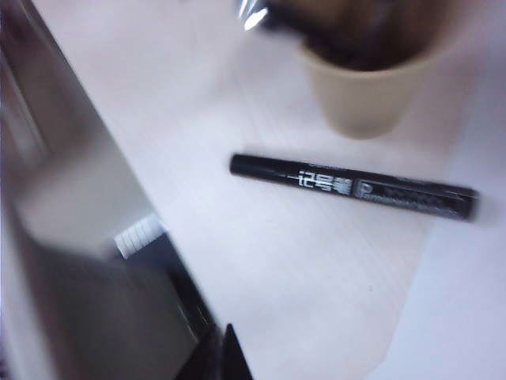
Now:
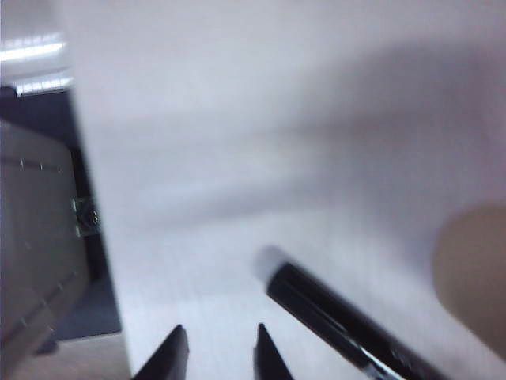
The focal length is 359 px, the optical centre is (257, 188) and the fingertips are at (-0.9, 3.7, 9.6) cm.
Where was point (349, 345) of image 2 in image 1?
[281, 177]
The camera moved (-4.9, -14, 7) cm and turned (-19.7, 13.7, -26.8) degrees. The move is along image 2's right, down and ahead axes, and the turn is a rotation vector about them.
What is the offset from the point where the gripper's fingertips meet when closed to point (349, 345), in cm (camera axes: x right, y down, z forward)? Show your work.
In image 1: (281, 177)
Lens distortion: small
Without the rotation = (281, 177) rotated by (19.7, -13.7, 26.8) degrees = (229, 43)
Shift in y = 43 - 345 = -302 px
Pixels from centre = 43 - 188 = -145 px
Depth = (focal length * move down - pixels from centre * move ahead) / shift = (359 * (-14) - (-145) * 7) / (-302) = (-5026 - (-1015)) / (-302) = -4011 / (-302) = 13.3 cm
Right of the camera = (x - centre x) * depth / focal length = (349 - 257) * 13.3 / 359 = 3.4 cm
Down from the camera = (y - centre y) * depth / focal length = (345 - 188) * 13.3 / 359 = 5.8 cm
Offset = (right, down, depth) - fingertips = (3.4, 5.8, 13.3) - (-0.9, 3.7, 9.6) = (4.3, 2.1, 3.7) cm
Between the fingers? no
